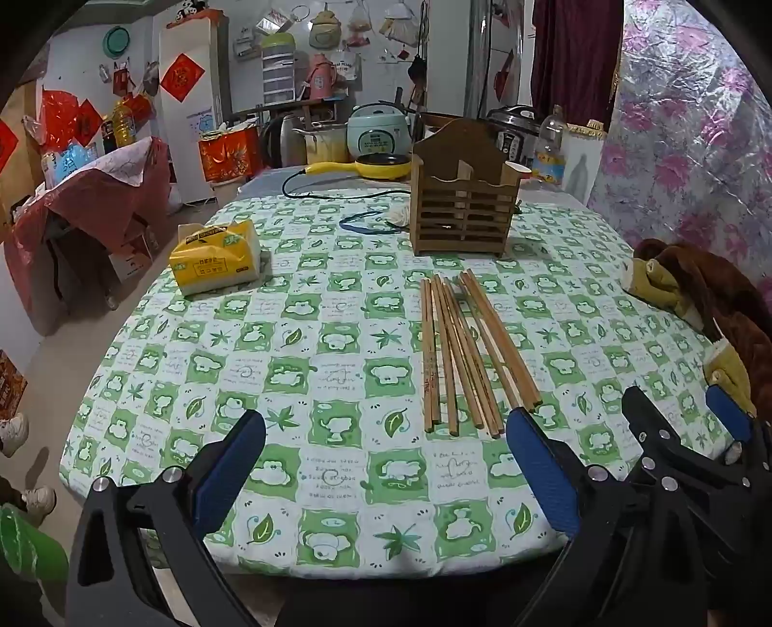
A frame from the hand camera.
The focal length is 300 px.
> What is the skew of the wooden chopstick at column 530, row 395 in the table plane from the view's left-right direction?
81°.
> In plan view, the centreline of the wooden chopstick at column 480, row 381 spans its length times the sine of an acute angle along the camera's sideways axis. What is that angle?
5°.
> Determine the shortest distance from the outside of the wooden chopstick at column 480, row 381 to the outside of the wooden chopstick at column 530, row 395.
2.0 cm.
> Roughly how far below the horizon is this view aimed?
42°.
